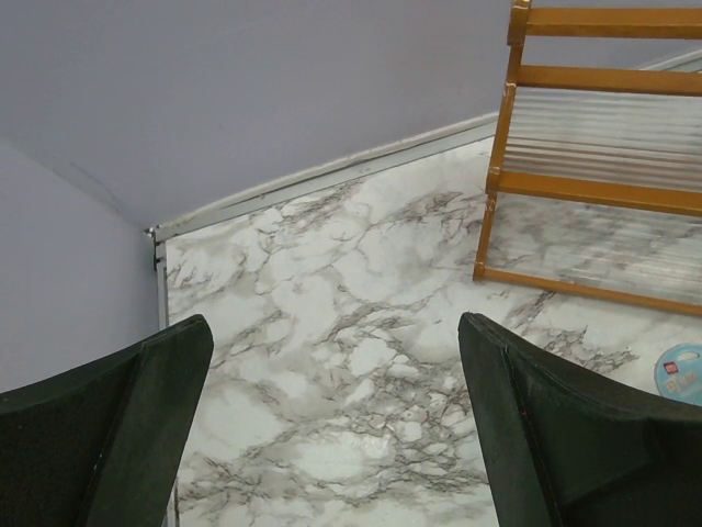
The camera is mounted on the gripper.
From the camera, how far is the brown wooden slatted shelf rack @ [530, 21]? (in mm)
279
Which way, and how far, should the hand shift sideways to be centered on the brown wooden slatted shelf rack? (in mm)
124 to the right
